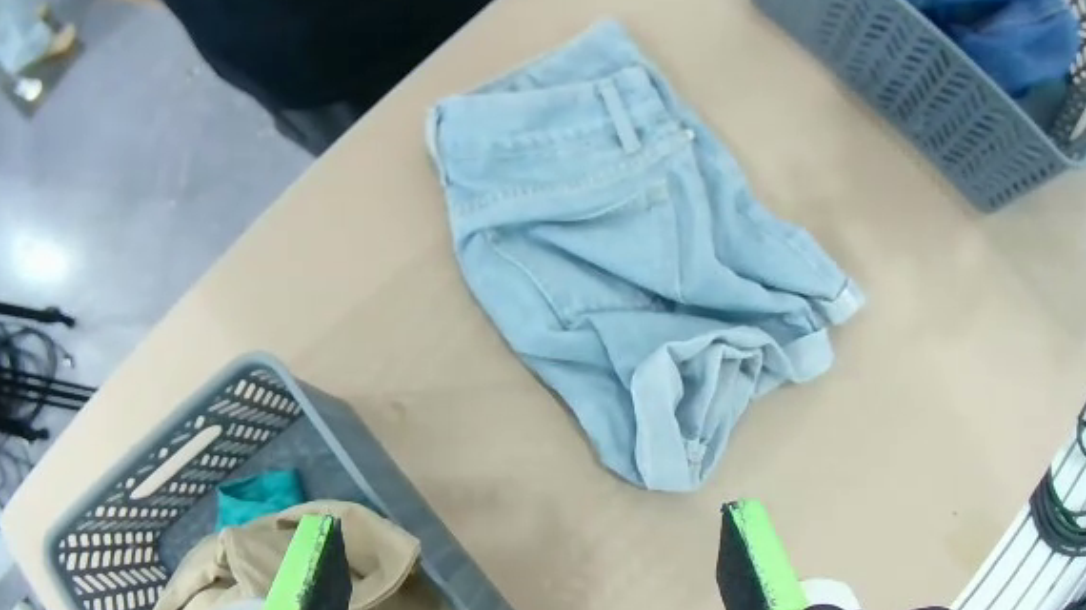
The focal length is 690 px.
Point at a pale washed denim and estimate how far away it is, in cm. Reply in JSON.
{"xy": [622, 254], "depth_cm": 43.9}
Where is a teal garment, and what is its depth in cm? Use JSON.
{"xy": [244, 500], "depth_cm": 45.5}
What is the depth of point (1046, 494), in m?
0.514
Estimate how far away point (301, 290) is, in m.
0.508
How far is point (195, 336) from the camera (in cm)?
51.0
